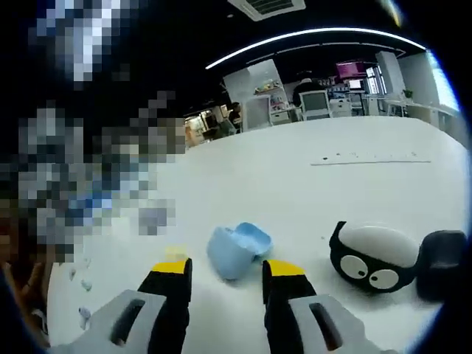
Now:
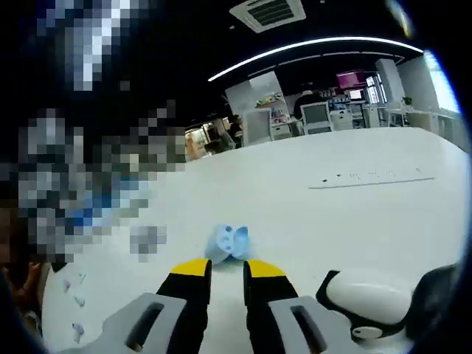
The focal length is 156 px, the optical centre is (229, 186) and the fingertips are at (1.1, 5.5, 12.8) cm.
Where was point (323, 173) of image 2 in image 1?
[323, 152]
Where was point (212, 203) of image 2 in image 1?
[213, 185]
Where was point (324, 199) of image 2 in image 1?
[324, 175]
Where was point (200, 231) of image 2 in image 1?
[202, 213]
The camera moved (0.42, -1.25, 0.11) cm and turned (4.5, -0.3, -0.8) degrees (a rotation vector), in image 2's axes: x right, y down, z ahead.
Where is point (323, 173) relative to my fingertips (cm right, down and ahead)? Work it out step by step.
Match in image 1: (323, 152)
Lens distortion: too large to triangulate
Depth ~ 28.8 cm
Right of the camera ~ 19.9 cm
Down from the camera ~ -2.8 cm
From the fingertips = (right, down, depth) - fingertips = (19.9, -2.8, 28.8) - (1.1, 5.5, 12.8) = (18.8, -8.3, 16.0) cm
If I closed now, would that point be between the fingertips? no
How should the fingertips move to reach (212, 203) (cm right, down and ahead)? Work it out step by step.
Match in image 1: (213, 185)
Lens distortion: small
Without the rotation = (213, 185) rotated by (-4.5, 0.3, 0.8) degrees = (214, 197)
Shift in y = 197 - 203 = -6 px, too small to triangulate
Depth ~ 33.8 cm
Right of the camera = (x - centre x) * depth / focal length = (212 - 229) * 33.8 / 156 = -3.7 cm
Down from the camera = (y - centre y) * depth / focal length = (203 - 186) * 33.8 / 156 = 3.7 cm
From the fingertips = (right, down, depth) - fingertips = (-3.7, 3.7, 33.8) - (1.1, 5.5, 12.8) = (-4.8, -1.8, 21.0) cm
If I closed now, would that point be between the fingertips? no
